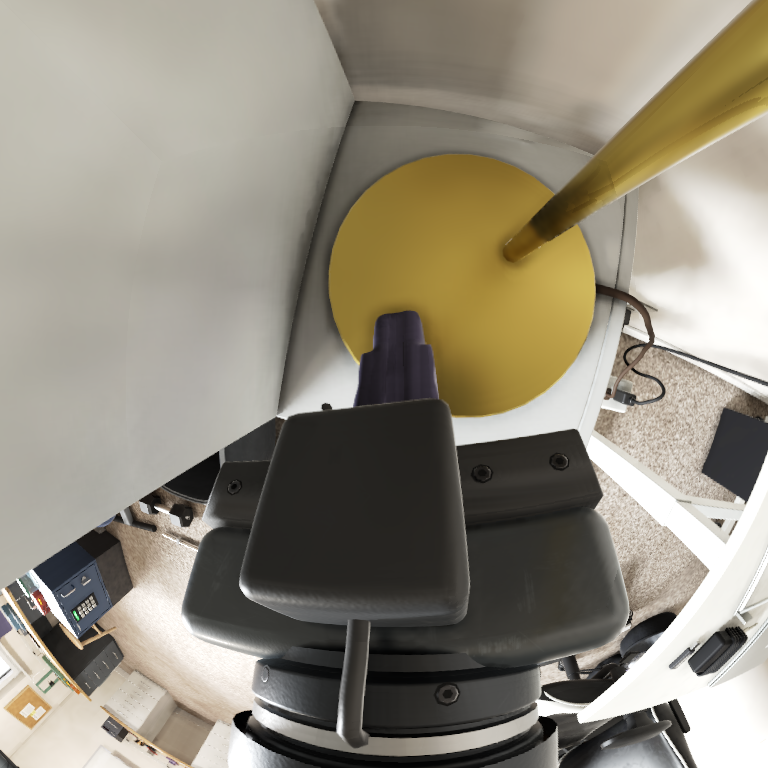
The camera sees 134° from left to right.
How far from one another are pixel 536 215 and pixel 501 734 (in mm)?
135

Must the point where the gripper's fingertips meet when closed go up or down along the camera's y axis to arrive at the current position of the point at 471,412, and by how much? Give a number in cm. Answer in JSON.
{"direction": "down", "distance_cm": 3.8}

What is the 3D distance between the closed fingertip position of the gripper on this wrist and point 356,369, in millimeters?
52

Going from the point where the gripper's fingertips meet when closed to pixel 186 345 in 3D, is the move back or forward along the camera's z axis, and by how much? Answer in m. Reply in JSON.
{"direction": "back", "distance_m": 0.051}

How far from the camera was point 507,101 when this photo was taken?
153 millimetres

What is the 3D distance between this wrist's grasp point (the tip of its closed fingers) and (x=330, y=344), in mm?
60

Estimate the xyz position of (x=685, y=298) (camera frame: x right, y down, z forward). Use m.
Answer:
(0.484, -0.137, 0.358)

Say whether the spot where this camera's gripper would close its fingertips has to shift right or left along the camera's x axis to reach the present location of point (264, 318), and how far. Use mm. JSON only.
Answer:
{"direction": "left", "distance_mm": 71}

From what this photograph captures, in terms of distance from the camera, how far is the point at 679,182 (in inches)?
5.69

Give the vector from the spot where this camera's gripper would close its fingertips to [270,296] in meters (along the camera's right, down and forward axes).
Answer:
(-0.068, -0.023, 0.005)

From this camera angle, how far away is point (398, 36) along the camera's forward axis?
113 mm

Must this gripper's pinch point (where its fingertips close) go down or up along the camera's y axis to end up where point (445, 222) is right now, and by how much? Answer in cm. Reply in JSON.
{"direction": "up", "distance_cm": 6.2}

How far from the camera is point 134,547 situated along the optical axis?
51.23 inches

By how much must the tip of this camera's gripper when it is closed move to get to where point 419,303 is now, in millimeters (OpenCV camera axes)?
(10, -19, 10)

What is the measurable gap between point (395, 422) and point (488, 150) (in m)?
0.200

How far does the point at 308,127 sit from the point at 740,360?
1019 mm

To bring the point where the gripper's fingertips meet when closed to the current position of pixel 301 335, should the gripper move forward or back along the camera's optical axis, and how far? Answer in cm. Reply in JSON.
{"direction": "forward", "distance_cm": 4.4}

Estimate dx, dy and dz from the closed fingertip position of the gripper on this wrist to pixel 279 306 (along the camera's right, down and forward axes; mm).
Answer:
(-67, -21, 18)

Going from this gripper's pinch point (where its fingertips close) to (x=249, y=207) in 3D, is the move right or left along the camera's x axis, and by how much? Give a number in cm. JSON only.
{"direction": "left", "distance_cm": 6.5}

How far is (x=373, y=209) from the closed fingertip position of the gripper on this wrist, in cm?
7.3
